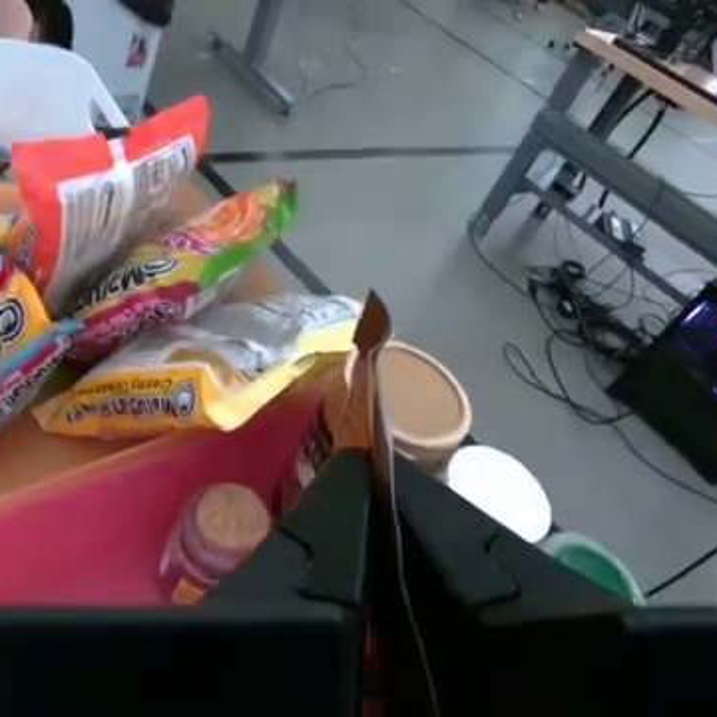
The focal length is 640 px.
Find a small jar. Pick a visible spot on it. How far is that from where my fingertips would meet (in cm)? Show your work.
Where the fingertips would meet: at (364, 469), depth: about 10.9 cm
Small jar: at (226, 520), depth: about 25.9 cm
Forward = object depth - fingertip depth = 25.9 - 10.9 = 15.0 cm
Right of the fingertips: about -4.1 cm
Down from the fingertips: about 4.6 cm
Distance = sqrt(forward^2 + right^2 + down^2) = sqrt(15.0^2 + (-4.1)^2 + 4.6^2) = 16.2 cm
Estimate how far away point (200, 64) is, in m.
2.87
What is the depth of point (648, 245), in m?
2.42
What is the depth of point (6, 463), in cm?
30.7
